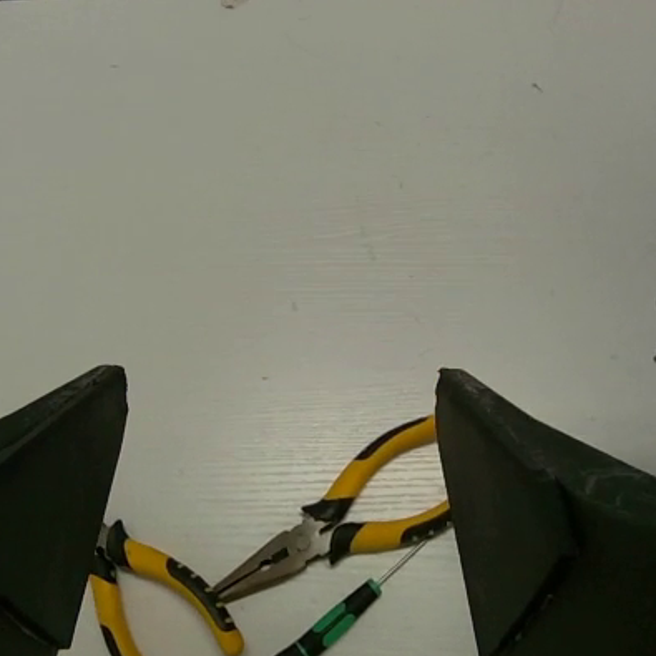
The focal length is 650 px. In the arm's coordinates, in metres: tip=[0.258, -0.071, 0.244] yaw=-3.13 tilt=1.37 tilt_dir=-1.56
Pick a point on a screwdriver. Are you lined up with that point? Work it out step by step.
Screwdriver: pixel (304, 650)
Spot straight below the gripper: (305, 537)
Gap right in the picture ≈ -0.001 m
Gap up in the picture ≈ -0.054 m
Picture right, in the arm's axes = (cos(yaw), sin(yaw)) = (cos(-3.13), sin(-3.13)) = (-1.000, -0.012)
Picture up, in the arm's axes = (-sin(yaw), cos(yaw)) = (0.012, -1.000)
Move = gap right × picture right + gap up × picture up = -0.001 × (-1.000, -0.012) + (-0.054) × (0.012, -1.000) = (0.000, 0.054) m
Target = tip + move = (0.258, -0.071) + (0.000, 0.054) = (0.258, -0.017) m
Length of the move = √(0.000² + 0.054²) = 0.054 m
Lined up (within 0.02 m)? 0.054 ≥ 0.02, so no
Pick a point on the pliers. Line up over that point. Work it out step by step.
Pliers: pixel (323, 535)
Spot straight below the gripper: (305, 537)
Gap right in the picture ≈ 0.009 m
Gap up in the picture ≈ 0.002 m
Picture right, in the arm's axes = (cos(yaw), sin(yaw)) = (cos(-3.13), sin(-3.13)) = (-1.000, -0.012)
Picture up, in the arm's axes = (-sin(yaw), cos(yaw)) = (0.012, -1.000)
Move = gap right × picture right + gap up × picture up = 0.009 × (-1.000, -0.012) + 0.002 × (0.012, -1.000) = (-0.009, -0.002) m
Target = tip + move = (0.258, -0.071) + (-0.009, -0.002) = (0.249, -0.073) m
Length of the move = √((-0.009)² + (-0.002)²) = 0.009 m
Already lined up (within 0.02 m)? 0.009 < 0.02, so yes
